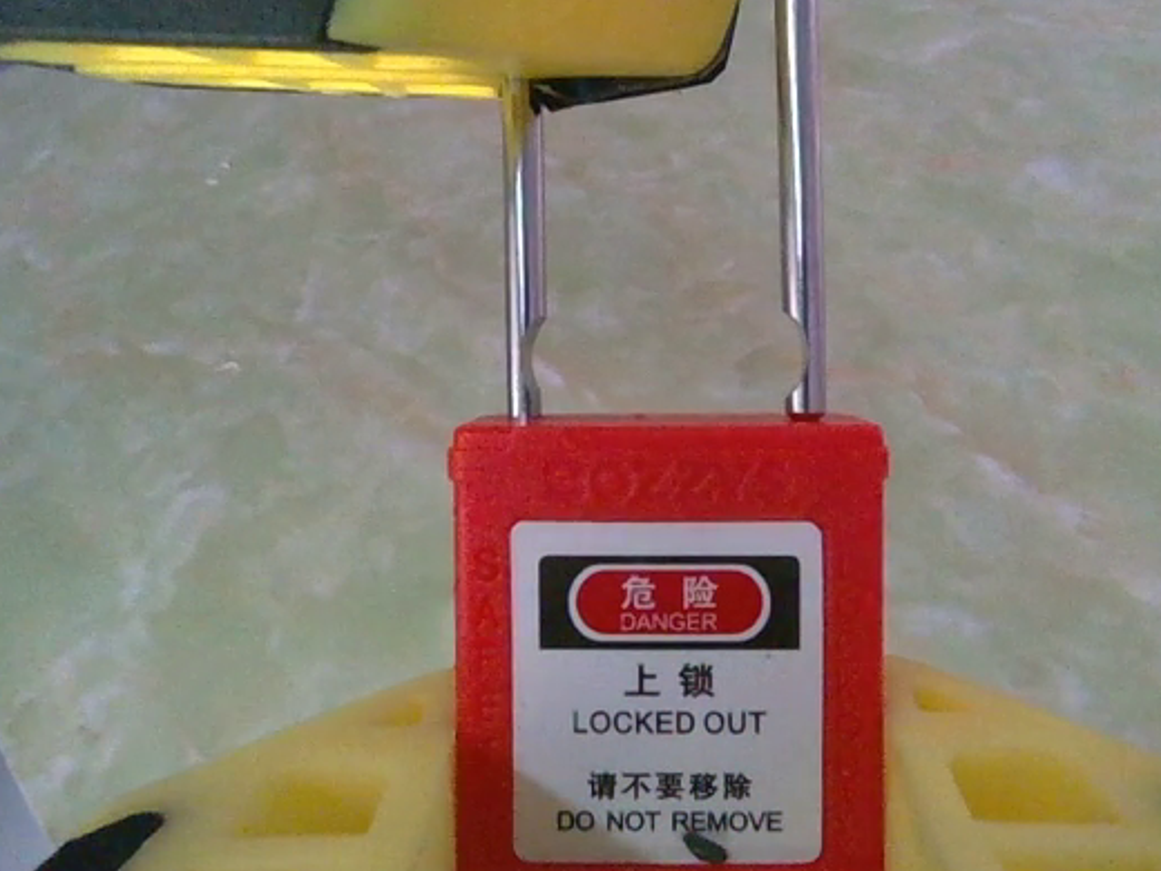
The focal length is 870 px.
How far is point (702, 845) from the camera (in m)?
0.07
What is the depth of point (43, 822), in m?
0.23
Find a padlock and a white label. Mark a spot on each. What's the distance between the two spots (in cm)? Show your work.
Padlock: at (673, 575), depth: about 7.4 cm
White label: at (668, 642), depth: about 7.3 cm
Offset across the image: about 0.6 cm
Depth offset = 7.4 - 7.3 = 0.1 cm
Straight-line distance = sqrt(offset across the image^2 + depth offset^2) = sqrt(0.6^2 + 0.1^2) = 0.6 cm
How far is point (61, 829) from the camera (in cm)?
22.6
